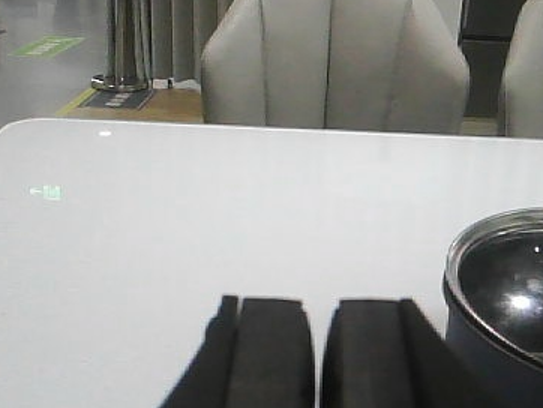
Operator: Depth-wise, point 161,321 or point 29,153: which comes first?
Robot: Going with point 161,321.
Operator: Work out how far point 323,191 is from the camera's viewpoint.
Robot: Estimated at 72.4cm.
Operator: How far off is point 344,261 from whoever took this picture?
Robot: Roughly 58.8cm from the viewpoint.
Operator: Estimate the camera's range to point 357,77.
Robot: Its depth is about 135.9cm.
